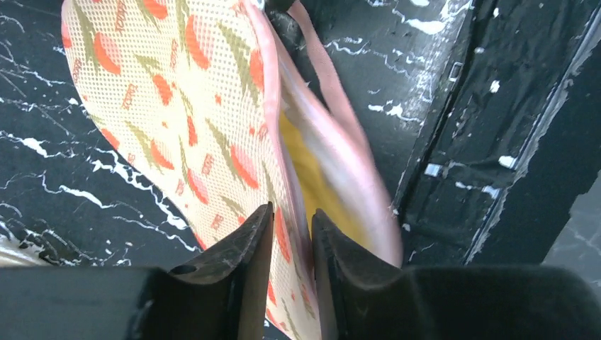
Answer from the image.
[INFO] left or right the pink strap at pixel [330, 86]: right
[INFO] fingertip plane to the pink strap at pixel [330, 86]: 12 centimeters
[INFO] fingertips to the bag at pixel [186, 90]: 11 centimeters
